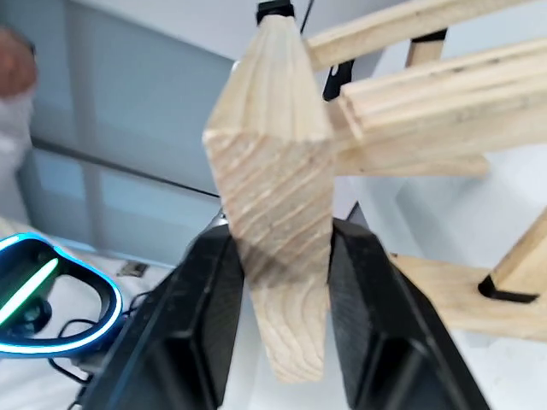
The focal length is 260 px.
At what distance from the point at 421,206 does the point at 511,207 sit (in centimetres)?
13.4

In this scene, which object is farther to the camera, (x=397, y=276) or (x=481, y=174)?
(x=481, y=174)

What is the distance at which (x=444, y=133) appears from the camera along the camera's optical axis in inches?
3.16

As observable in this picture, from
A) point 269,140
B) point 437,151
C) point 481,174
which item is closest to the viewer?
point 269,140

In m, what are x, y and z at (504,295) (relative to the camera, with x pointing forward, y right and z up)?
(0.154, 0.136, -0.047)

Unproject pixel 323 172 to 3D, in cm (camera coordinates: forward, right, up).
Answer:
(6.5, 1.2, 1.1)

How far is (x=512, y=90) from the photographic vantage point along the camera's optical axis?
7.6 cm

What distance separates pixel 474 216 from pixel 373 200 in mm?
249

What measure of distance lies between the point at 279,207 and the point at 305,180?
10 mm

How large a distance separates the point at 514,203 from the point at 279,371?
29.8cm

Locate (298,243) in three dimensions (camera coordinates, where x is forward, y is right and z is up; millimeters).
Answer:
(76, 6, -8)

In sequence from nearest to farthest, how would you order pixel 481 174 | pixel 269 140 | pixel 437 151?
pixel 269 140 → pixel 437 151 → pixel 481 174

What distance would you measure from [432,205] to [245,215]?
0.389 m

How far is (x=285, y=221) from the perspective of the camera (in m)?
0.072

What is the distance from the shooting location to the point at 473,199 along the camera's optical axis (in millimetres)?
317

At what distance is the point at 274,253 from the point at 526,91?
88mm

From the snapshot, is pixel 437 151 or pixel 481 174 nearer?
pixel 437 151

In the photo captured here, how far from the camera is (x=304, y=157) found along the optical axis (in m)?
0.063

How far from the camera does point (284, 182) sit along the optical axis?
67 millimetres

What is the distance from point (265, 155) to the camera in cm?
6.4

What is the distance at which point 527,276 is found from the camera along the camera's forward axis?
14.1 centimetres

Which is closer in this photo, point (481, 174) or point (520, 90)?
point (520, 90)

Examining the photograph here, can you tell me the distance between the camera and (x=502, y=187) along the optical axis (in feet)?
0.938
